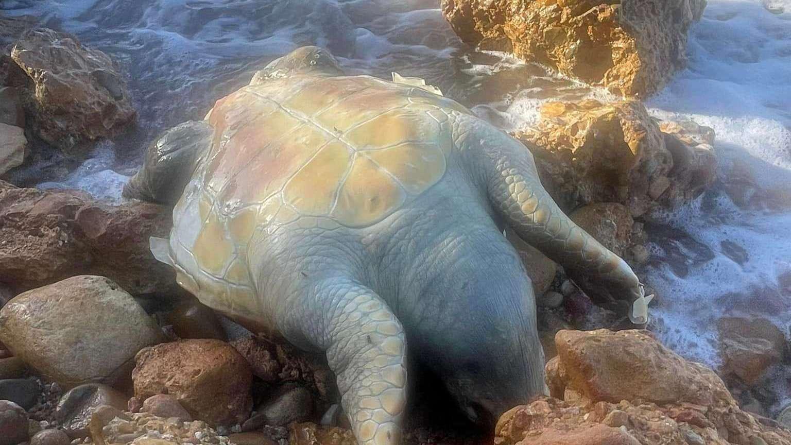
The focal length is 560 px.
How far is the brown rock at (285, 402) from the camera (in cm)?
254.7
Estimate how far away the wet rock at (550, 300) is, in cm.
315.2
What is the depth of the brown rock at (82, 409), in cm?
239.5
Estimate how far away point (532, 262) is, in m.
3.15
